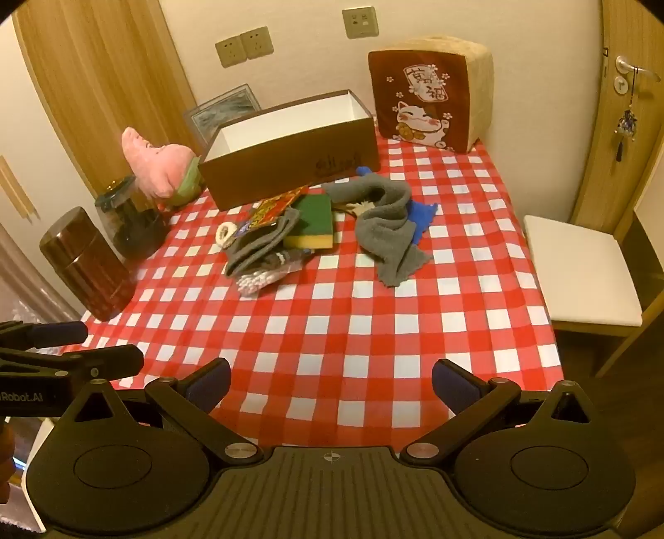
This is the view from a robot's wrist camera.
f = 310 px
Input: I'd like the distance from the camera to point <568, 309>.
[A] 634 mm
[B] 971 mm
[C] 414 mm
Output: A
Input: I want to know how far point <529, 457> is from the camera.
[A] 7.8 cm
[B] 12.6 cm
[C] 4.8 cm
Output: C
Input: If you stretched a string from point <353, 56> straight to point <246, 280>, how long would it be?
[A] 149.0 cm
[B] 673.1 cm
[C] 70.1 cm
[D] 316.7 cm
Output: C
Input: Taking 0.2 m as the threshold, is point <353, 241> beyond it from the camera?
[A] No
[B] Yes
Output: B
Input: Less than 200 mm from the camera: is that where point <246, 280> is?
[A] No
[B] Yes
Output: A
